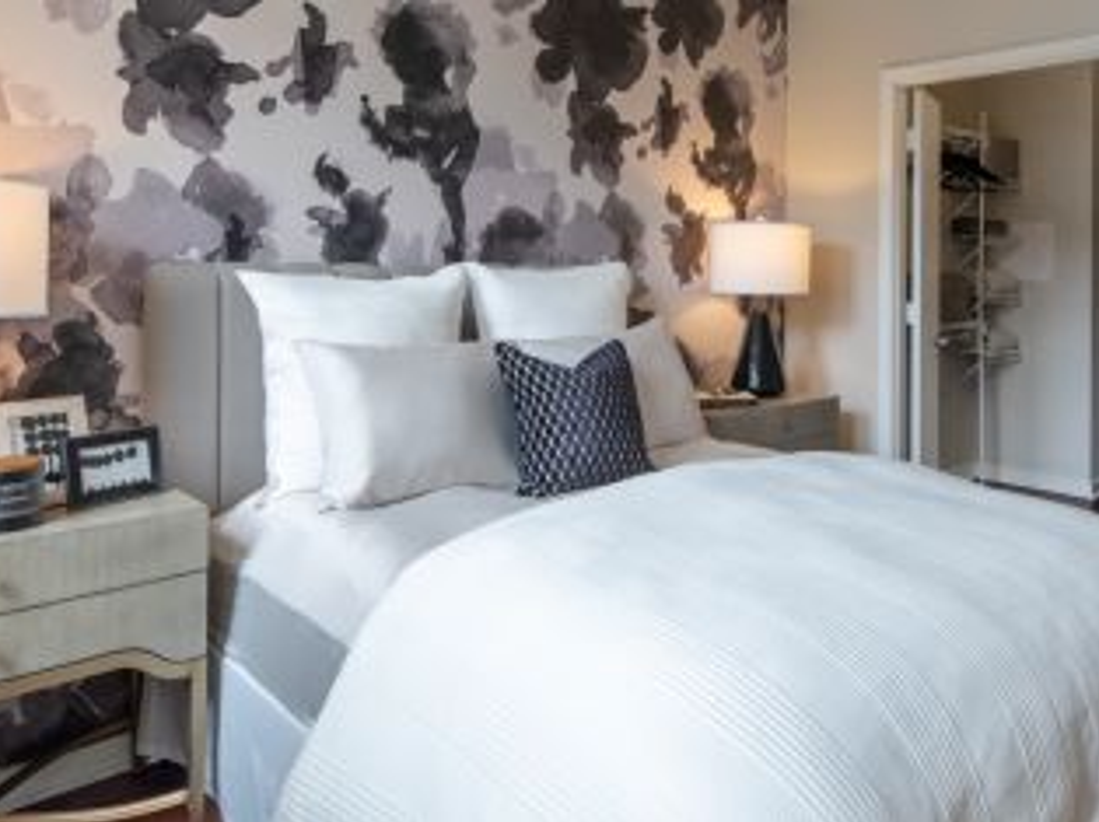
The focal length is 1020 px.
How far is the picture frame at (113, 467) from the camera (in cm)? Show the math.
Endpoints: (64, 467), (162, 467)
Physical size ≈ 19.4 cm
Size in pixels = 162 − 64 = 98 px
Distance = focal length × physical size / size in pixels = 1020 × 19.4 / 98 = 201.9 cm
